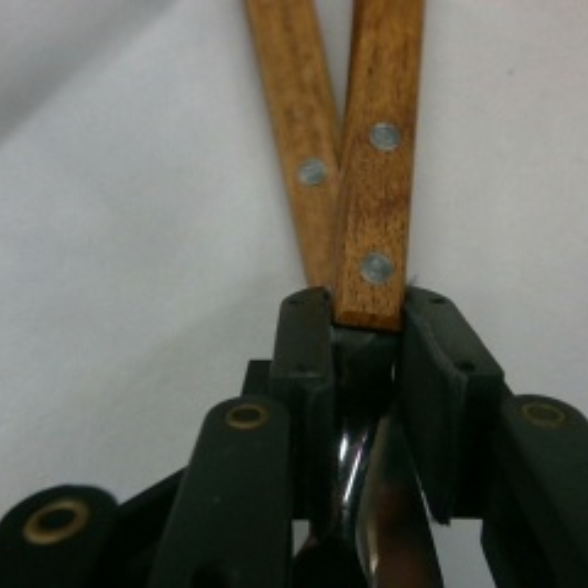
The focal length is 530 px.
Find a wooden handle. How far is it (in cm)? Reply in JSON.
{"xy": [395, 79], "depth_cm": 9.1}
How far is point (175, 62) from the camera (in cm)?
12.8
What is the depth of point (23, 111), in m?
0.123
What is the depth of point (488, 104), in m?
0.131
